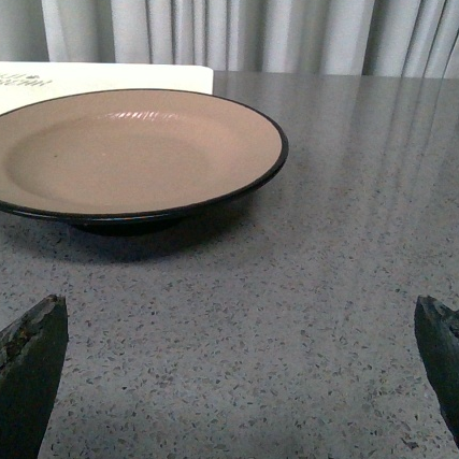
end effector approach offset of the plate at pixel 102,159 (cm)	24.1
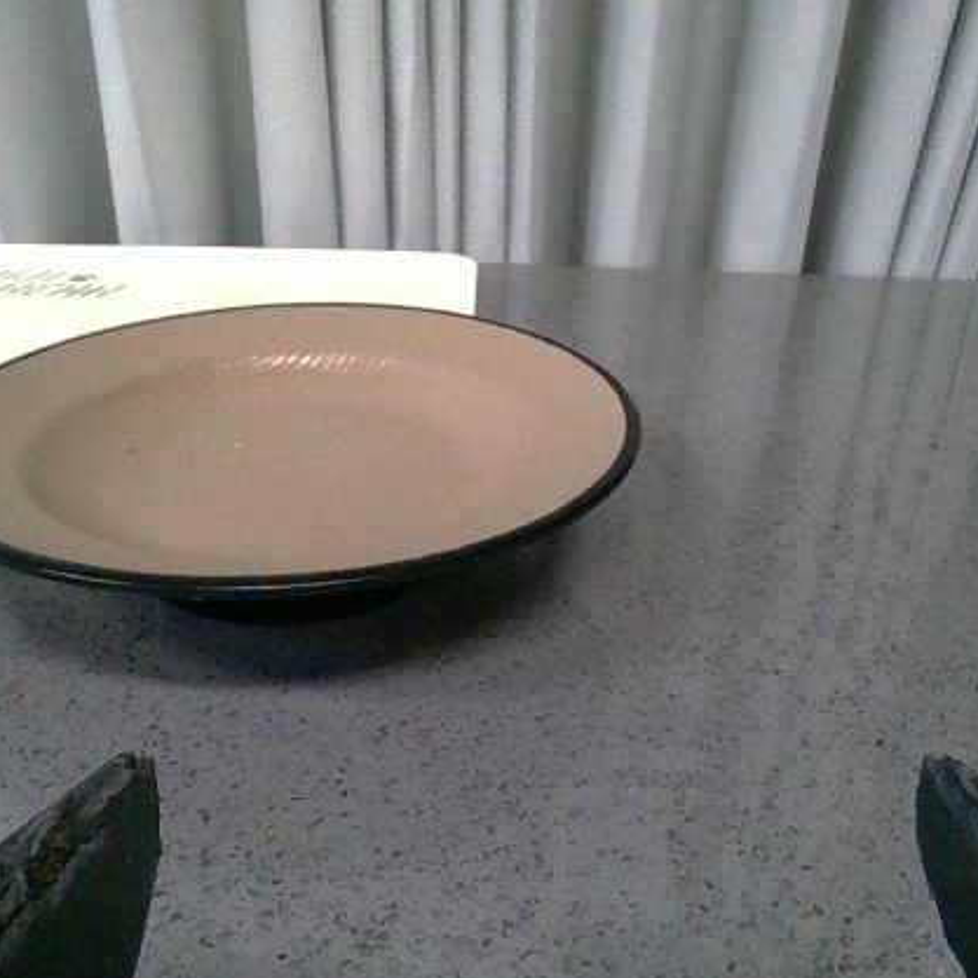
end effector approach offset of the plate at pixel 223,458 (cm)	24.0
